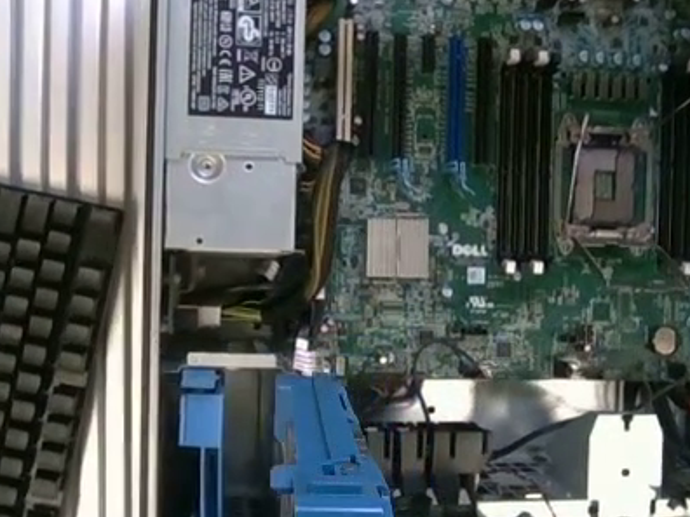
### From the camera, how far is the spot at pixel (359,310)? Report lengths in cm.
49.3 cm from the camera.

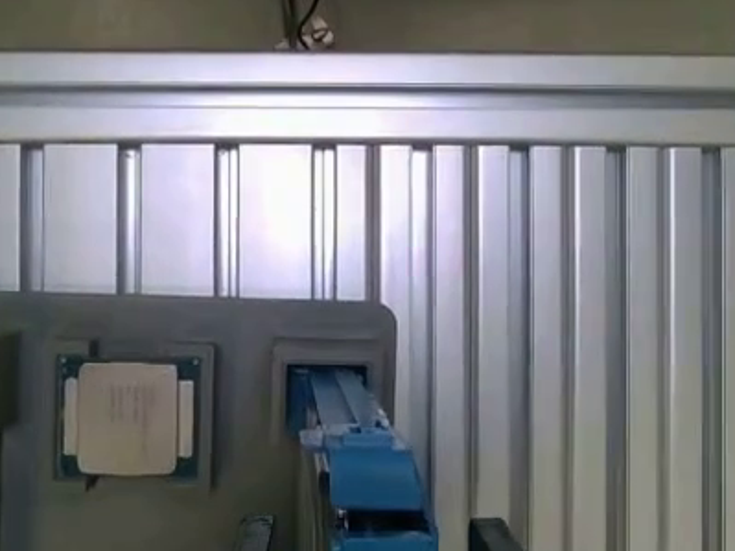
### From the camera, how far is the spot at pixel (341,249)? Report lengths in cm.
29.2 cm from the camera.

